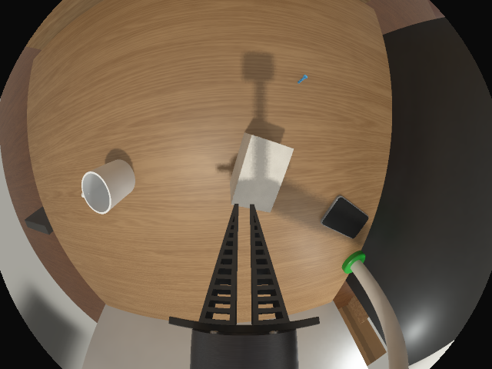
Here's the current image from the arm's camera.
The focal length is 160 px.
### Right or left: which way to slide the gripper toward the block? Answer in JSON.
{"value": "right"}

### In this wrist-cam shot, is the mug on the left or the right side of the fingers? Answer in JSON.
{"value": "left"}

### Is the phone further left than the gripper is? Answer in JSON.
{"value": false}

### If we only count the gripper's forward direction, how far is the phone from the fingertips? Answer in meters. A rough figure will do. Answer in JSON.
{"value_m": 0.08}

